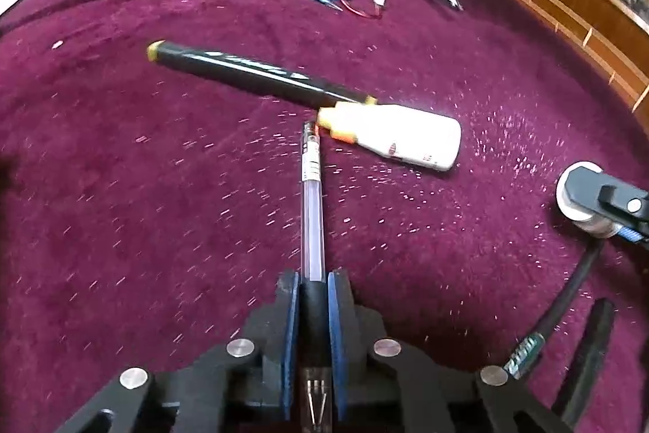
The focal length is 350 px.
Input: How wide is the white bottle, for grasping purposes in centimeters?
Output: 2.6
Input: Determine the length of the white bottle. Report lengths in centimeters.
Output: 7.3
